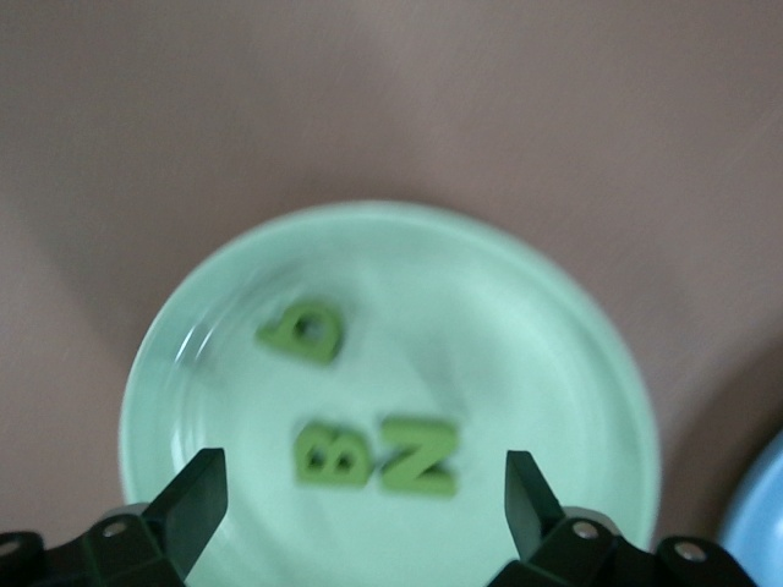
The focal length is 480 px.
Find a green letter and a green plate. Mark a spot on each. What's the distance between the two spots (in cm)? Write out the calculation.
Green letter: pixel (425, 440), depth ~ 18.1 cm
Green plate: pixel (469, 336), depth ~ 18.1 cm
Difference across the image ~ 4.3 cm
Depth difference = 18.1 - 18.1 = 0.0 cm
Total distance = sqrt(difference across the image**2 + depth difference**2) = sqrt(4.3**2 + 0.0**2) = 4.3 cm
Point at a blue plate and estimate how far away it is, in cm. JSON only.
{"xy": [751, 537], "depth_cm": 17.0}
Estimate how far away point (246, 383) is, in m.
0.194
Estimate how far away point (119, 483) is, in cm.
21.7
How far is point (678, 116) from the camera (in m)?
0.167
